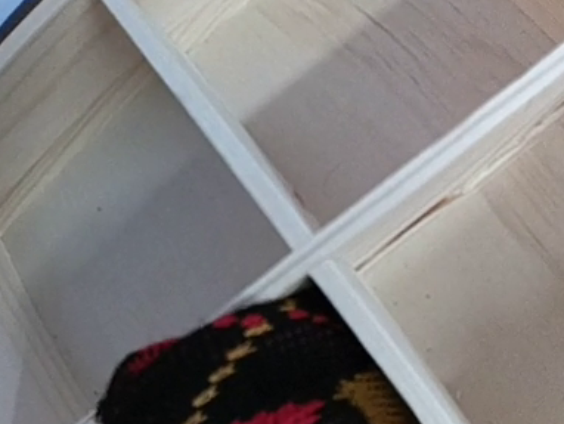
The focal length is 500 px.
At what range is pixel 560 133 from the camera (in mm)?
120

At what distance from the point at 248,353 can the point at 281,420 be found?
11 millimetres

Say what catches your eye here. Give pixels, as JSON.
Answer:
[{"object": "wooden divider box", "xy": [390, 92]}]

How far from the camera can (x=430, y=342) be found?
0.122 metres

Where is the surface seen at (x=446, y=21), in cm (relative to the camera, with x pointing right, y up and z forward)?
(4.7, 5.6, 13.3)

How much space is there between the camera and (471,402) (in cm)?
11.7

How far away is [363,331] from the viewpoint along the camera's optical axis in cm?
7.1

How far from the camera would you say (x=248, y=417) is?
65 millimetres

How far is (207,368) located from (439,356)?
7.5 centimetres

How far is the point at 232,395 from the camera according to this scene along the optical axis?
0.067 meters

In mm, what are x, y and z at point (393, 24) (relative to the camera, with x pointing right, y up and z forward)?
(32, 56, 137)

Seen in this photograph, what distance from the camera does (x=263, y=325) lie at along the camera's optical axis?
0.234 ft

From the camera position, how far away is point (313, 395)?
0.066 meters
